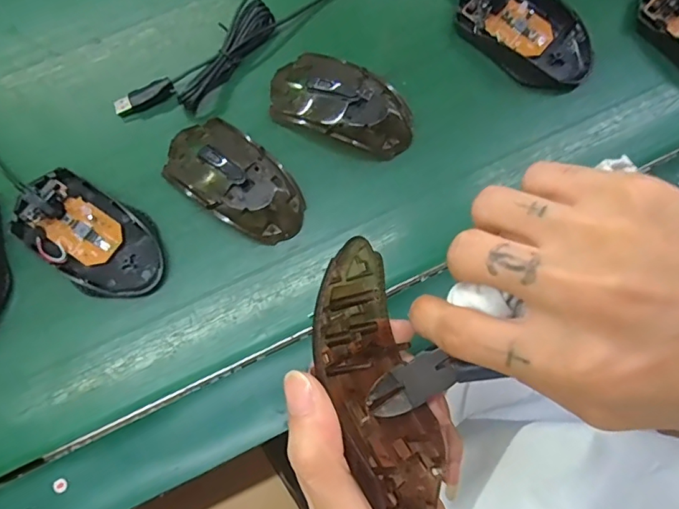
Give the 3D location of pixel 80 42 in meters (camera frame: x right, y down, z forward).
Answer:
(-0.204, -0.167, 0.388)

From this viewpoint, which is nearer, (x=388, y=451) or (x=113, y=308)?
(x=388, y=451)

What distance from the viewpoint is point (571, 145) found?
37.6cm

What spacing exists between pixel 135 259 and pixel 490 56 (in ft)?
1.011

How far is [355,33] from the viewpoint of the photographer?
0.392 metres

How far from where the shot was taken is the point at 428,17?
393mm

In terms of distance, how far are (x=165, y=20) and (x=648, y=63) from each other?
392mm

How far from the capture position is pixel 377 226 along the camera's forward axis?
0.360 meters

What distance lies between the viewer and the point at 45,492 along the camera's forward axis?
31.6 cm

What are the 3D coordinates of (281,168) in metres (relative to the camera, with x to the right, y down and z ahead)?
(-0.041, -0.061, 0.349)

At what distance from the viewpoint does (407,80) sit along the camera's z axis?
1.257 feet

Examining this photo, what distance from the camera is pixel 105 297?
13.40 inches

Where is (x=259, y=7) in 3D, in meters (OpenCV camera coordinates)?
(-0.062, -0.192, 0.382)

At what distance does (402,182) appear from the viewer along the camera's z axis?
365 millimetres

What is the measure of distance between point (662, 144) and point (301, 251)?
0.946 ft

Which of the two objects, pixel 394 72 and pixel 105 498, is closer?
pixel 105 498

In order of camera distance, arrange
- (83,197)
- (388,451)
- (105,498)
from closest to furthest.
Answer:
1. (388,451)
2. (105,498)
3. (83,197)

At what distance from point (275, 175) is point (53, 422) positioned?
0.223m

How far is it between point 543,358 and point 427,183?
22.4cm

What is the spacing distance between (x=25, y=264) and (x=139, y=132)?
12.4cm

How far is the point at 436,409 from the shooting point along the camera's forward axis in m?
0.226

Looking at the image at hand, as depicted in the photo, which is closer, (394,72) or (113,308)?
(113,308)

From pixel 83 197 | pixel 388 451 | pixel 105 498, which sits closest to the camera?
pixel 388 451
